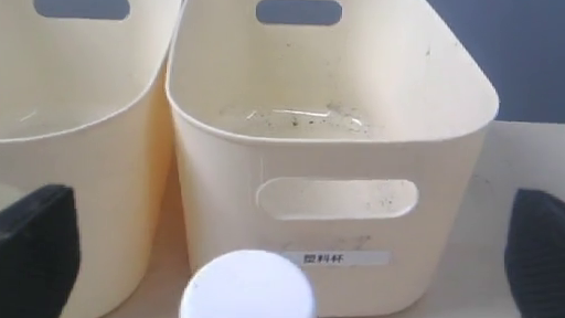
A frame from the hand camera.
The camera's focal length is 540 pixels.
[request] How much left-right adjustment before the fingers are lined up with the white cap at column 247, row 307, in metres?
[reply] Left by 0.014 metres
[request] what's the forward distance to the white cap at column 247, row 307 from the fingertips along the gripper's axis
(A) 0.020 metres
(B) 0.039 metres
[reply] A
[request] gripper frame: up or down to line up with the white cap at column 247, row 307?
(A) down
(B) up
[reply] A
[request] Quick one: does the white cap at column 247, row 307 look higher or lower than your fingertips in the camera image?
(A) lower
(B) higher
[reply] A
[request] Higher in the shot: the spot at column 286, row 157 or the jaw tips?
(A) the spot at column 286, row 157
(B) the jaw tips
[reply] A
